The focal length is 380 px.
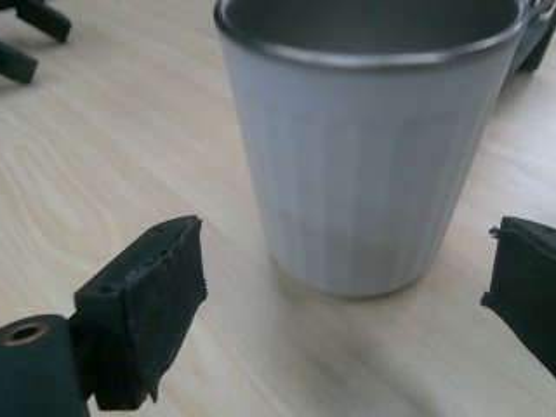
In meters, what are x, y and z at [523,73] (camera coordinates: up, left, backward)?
(0.104, -0.190, -0.273)

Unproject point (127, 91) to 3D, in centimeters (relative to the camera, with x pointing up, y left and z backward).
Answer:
(9.0, 11.4, -29.9)

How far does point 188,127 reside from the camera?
25.7 cm

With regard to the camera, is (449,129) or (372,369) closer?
(449,129)

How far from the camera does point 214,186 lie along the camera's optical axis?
8.41 inches

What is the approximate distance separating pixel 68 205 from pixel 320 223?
6.15 inches

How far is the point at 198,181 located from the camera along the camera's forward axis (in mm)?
218

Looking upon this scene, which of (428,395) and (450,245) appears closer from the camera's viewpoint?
(428,395)

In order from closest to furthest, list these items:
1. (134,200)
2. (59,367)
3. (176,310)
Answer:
1. (59,367)
2. (176,310)
3. (134,200)

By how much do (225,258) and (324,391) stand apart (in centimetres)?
7.4

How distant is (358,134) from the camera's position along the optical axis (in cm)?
9.1

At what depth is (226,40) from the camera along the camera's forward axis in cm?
9.7

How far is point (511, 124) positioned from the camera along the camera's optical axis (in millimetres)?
230

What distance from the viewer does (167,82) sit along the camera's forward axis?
0.305 meters

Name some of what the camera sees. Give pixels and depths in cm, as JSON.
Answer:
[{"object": "metal cup", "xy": [370, 138], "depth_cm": 9.1}]

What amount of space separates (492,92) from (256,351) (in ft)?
0.389

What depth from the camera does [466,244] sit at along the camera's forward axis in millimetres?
170
